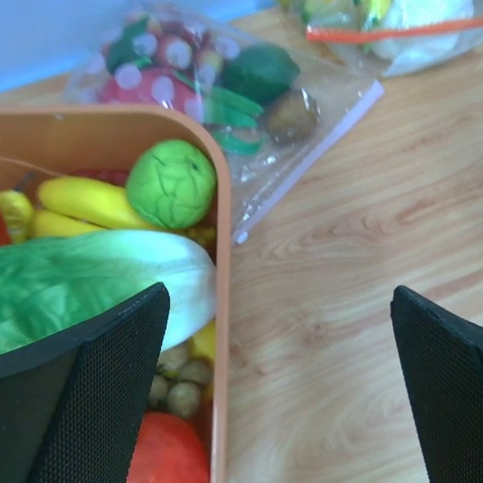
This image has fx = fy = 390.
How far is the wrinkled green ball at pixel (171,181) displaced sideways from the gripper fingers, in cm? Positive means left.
+8
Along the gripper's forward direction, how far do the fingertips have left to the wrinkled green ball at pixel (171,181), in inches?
5
